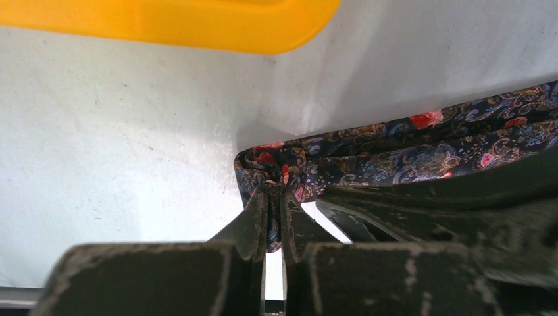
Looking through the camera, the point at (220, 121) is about 15.2 centimetres away.
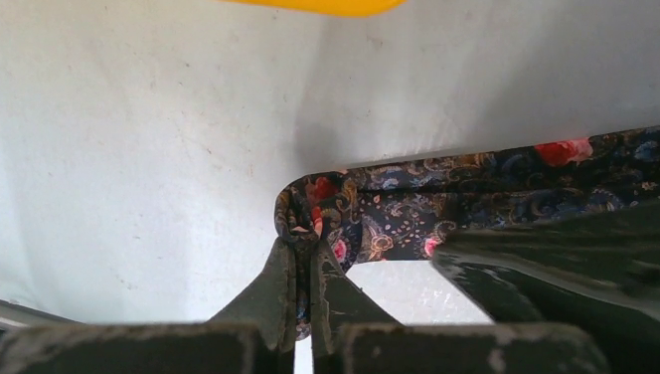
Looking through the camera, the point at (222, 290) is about 22.3 centimetres away.
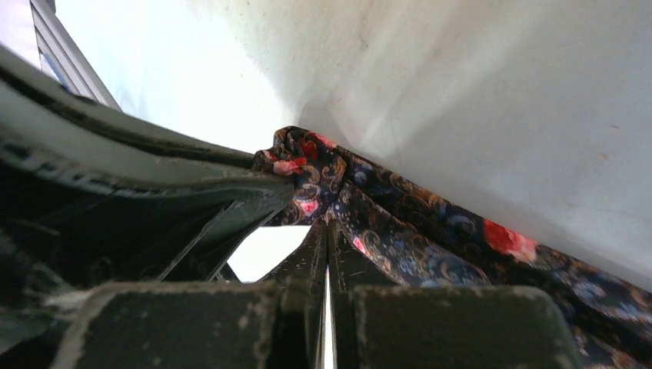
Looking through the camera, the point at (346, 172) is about 15.0 centimetres away.
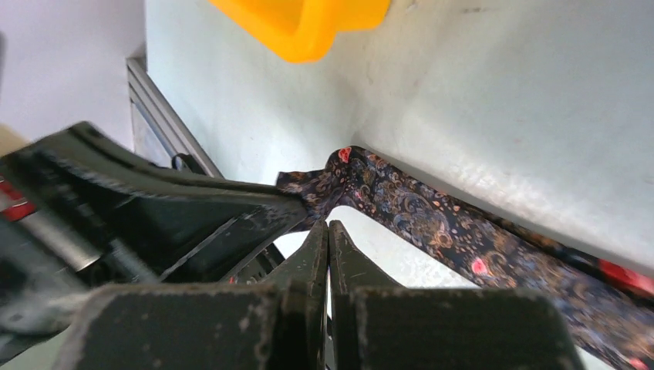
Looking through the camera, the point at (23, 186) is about 12.2 centimetres away.
